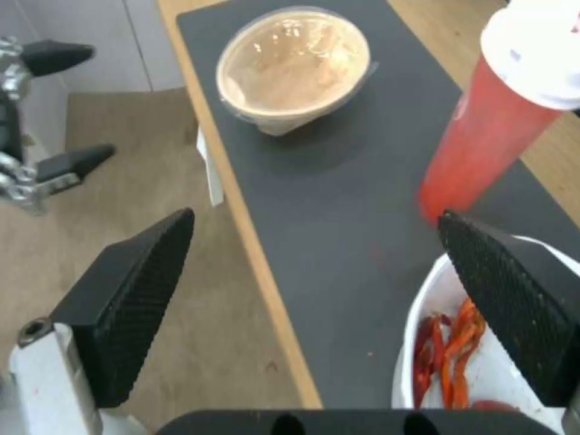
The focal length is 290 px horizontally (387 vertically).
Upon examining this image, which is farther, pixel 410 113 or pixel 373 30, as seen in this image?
pixel 373 30

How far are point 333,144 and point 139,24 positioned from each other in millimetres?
1241

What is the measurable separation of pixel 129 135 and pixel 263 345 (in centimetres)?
96.4

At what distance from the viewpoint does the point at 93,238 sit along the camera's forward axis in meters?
1.161

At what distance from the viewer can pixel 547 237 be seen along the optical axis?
38.7 centimetres

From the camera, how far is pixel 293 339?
0.316 m

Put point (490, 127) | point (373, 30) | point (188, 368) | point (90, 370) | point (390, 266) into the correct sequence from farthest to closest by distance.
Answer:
point (188, 368), point (373, 30), point (390, 266), point (490, 127), point (90, 370)

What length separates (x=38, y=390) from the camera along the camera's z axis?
2.28 inches

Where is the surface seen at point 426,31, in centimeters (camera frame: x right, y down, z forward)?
(25.9, -26.1, 55.6)

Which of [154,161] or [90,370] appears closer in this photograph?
[90,370]

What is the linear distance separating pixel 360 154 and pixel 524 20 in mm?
221

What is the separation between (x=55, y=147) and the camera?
4.148 feet

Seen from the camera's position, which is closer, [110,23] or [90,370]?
[90,370]

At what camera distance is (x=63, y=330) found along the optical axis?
2.62 inches

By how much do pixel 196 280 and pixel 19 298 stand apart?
627mm

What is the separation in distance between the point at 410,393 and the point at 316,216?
0.196 metres

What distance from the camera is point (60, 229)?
1.163 metres

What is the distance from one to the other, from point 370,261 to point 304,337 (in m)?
0.106

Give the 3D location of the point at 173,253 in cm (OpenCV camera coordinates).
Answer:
(-4.2, 1.0, 10.3)

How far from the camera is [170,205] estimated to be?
1.251m

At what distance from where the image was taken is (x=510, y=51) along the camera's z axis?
223 millimetres

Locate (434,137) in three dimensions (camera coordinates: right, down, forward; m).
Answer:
(0.219, -0.088, 0.445)

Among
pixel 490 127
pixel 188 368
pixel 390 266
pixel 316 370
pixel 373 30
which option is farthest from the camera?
pixel 188 368
